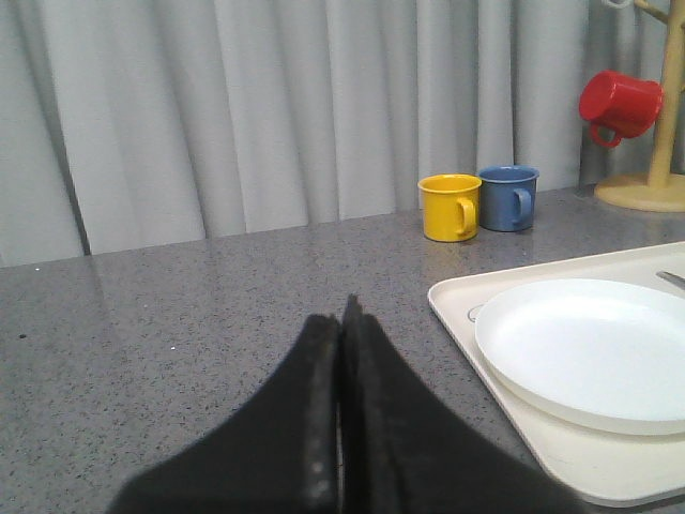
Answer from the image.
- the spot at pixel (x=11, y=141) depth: 26 inches.
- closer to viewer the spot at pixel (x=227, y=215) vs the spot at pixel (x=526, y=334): The spot at pixel (x=526, y=334).
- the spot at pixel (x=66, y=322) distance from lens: 22 inches.
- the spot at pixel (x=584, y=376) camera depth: 15 inches.
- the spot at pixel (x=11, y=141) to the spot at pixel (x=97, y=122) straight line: 4 inches.
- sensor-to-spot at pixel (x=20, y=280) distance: 26 inches.
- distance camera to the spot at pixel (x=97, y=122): 26 inches.
